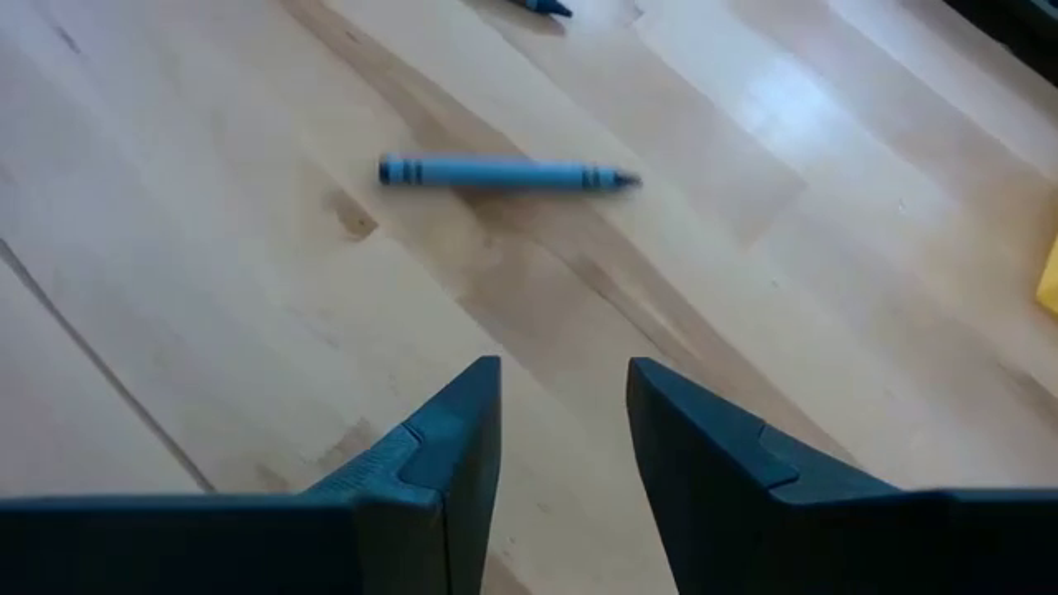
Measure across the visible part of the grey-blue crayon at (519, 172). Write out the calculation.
Physical size ≈ 9.3 cm
Opposite edges: (379, 168), (638, 176)
Size in pixels = √((638 - 379)² + (176 - 168)²) = 259 px
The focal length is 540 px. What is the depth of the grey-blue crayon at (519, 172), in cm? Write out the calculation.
Distance = focal length · physical size / size in pixels = 540 · 9.3 / 259 = 19.4 cm
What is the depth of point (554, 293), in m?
0.180
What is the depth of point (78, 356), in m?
0.154
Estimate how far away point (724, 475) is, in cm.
6.9
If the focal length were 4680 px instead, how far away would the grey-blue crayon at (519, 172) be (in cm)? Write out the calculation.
Distance = focal length · physical size / size in pixels = 4680 · 9.3 / 259 = 168.0 cm
